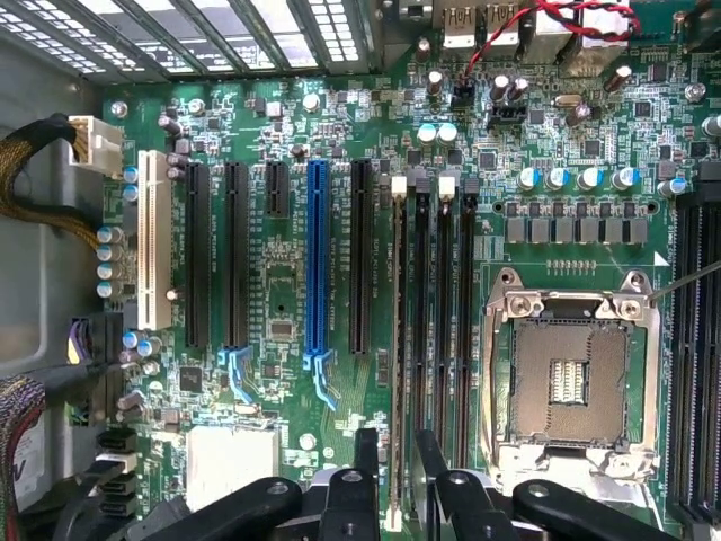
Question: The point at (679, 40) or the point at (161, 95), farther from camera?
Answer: the point at (161, 95)

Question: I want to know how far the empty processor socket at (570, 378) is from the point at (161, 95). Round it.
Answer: 24 centimetres

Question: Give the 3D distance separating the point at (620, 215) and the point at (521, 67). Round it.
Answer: 8 centimetres

